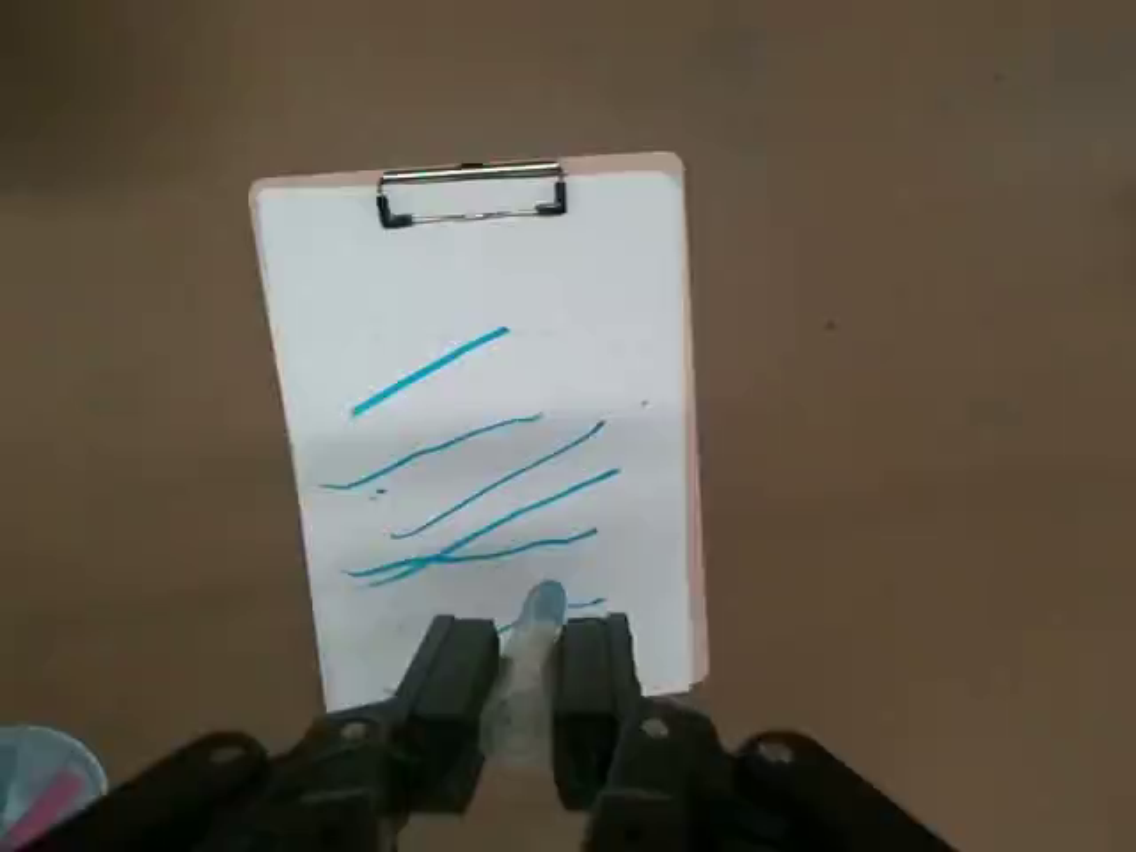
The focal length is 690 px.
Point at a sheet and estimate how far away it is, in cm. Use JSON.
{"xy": [481, 389], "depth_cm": 37.0}
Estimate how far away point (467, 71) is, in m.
0.343
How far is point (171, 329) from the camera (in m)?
0.345
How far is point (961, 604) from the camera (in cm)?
43.8
